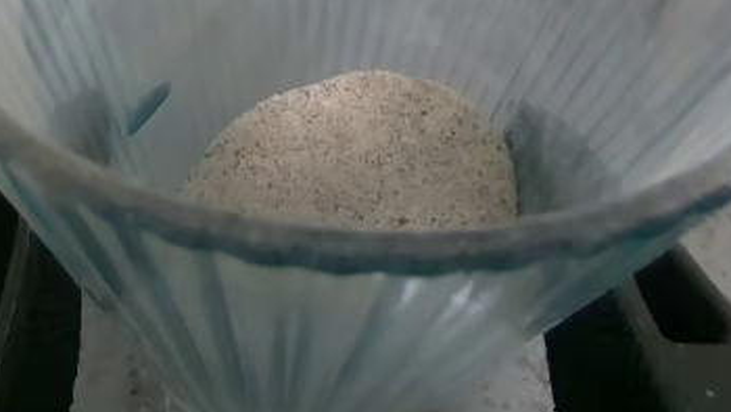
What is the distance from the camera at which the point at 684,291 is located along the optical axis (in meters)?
0.093

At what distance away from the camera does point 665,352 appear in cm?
8.4

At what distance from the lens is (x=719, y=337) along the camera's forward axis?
0.088 metres

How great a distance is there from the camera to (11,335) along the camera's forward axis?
2.83 inches

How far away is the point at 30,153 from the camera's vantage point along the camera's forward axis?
4.6cm
